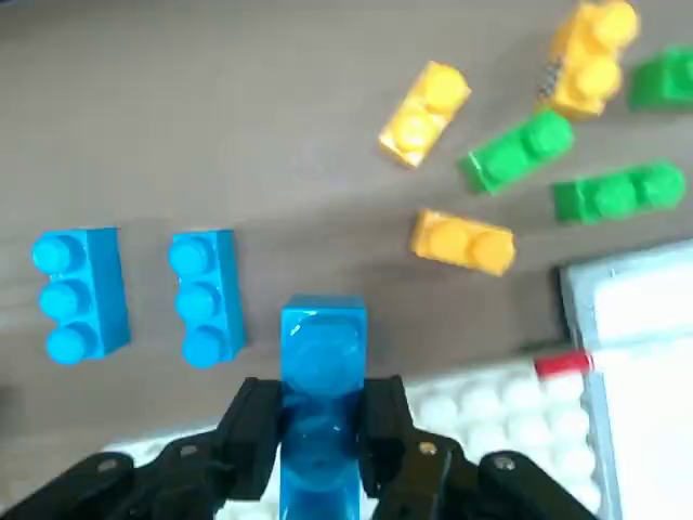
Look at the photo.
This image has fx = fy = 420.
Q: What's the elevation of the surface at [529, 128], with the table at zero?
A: 4.7 cm.
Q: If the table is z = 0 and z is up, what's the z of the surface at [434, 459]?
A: 23.7 cm.
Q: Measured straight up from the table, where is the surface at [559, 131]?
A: 5.5 cm.
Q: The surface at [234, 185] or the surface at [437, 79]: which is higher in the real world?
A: The surface at [437, 79].
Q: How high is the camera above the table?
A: 32.7 cm.
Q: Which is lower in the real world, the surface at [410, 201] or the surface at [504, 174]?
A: The surface at [410, 201].
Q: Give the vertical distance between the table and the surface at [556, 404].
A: 3.3 cm.
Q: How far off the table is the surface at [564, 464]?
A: 3.6 cm.
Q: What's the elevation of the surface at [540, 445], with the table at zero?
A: 3.4 cm.
